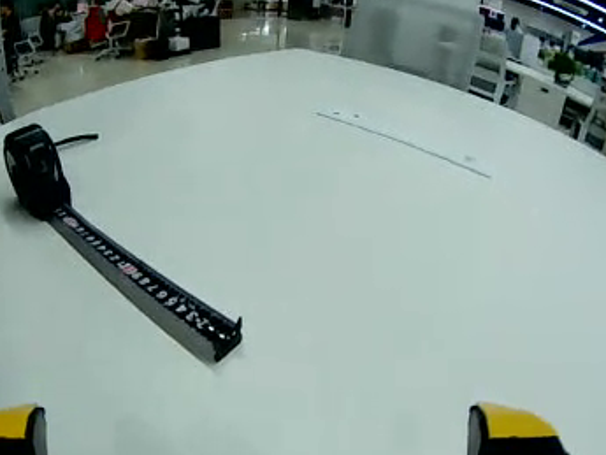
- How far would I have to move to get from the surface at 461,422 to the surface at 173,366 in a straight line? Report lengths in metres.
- approximately 0.185 metres
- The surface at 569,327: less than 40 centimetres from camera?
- yes
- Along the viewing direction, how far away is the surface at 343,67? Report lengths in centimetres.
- approximately 100.7 centimetres
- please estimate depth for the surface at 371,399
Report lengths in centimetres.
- approximately 20.6 centimetres
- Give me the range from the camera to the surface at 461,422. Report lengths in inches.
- approximately 7.7 inches
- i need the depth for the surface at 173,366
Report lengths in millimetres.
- approximately 207 millimetres
